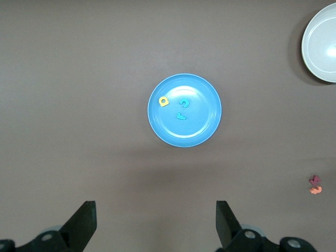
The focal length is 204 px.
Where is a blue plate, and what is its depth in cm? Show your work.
Location: (202, 126)
Edge pixels: (147, 110), (221, 110)
Apparent size = 221 - 147 = 74 px
True size ≈ 19.8 cm
Distance from the camera = focal length · true size / apparent size = 204 · 19.8 / 74 = 54.6 cm
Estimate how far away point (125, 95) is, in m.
0.566
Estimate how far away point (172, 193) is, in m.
0.599
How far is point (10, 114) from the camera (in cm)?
57.8
